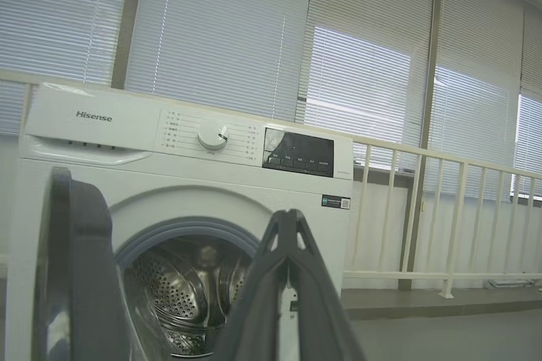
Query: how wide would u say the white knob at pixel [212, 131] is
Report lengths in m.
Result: approximately 0.050m
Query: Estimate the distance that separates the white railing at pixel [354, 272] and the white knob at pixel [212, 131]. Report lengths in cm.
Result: approximately 118.3cm
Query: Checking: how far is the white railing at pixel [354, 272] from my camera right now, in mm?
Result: approximately 1344mm
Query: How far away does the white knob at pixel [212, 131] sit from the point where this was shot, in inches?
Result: approximately 17.3in
